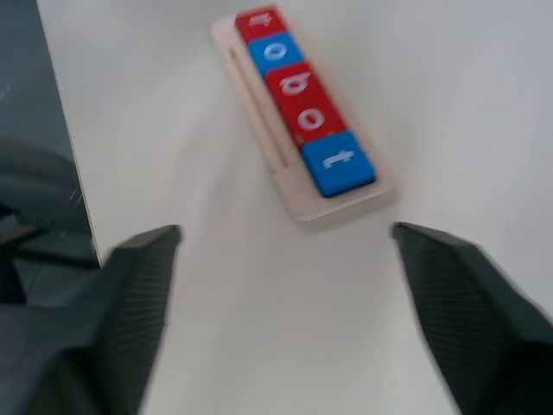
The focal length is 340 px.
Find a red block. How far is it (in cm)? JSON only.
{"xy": [263, 22], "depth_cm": 23.7}
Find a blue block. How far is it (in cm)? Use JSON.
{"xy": [339, 164], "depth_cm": 18.0}
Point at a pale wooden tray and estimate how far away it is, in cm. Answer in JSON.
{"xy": [306, 203], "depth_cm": 18.4}
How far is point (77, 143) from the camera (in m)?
0.222
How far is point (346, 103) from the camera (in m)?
0.207
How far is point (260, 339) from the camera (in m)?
0.163
